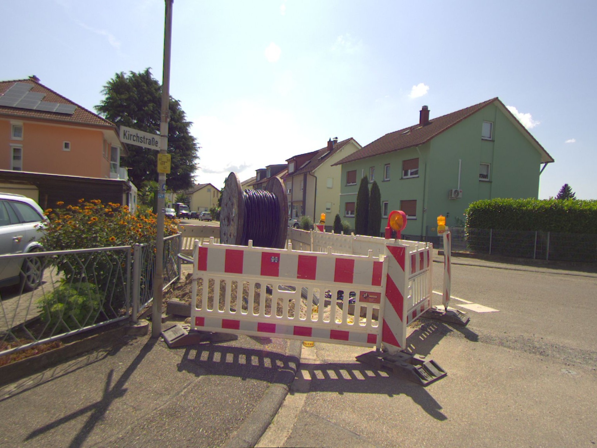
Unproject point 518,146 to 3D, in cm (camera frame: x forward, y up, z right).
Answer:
(2714, 537, 1578)

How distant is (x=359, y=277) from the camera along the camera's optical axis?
3990mm

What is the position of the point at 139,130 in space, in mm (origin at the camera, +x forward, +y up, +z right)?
(3760, 932, -1653)

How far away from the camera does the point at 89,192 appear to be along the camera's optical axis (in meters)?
12.3

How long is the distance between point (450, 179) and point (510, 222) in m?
9.88

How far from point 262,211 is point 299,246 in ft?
5.53

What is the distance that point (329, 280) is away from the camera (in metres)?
4.06

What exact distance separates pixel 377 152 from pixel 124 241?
26.7 meters

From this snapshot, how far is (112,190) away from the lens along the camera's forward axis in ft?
41.1

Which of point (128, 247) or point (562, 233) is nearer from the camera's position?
point (128, 247)

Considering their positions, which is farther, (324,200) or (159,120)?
(324,200)

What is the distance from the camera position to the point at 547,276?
10510mm

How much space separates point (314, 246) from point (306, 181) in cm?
3406

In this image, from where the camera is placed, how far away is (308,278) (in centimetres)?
408

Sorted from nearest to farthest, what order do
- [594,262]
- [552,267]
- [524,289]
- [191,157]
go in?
[524,289]
[552,267]
[594,262]
[191,157]

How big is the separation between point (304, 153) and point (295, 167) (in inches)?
89.6

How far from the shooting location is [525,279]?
363 inches

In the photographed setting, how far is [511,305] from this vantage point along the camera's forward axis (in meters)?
6.54

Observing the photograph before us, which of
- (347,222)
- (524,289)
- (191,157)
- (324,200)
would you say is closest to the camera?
(524,289)

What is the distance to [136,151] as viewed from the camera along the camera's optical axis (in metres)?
43.4

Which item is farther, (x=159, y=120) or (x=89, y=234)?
(x=89, y=234)

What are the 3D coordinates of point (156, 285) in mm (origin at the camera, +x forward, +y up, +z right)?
(6237, -1023, -2458)

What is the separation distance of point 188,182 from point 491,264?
41.1m
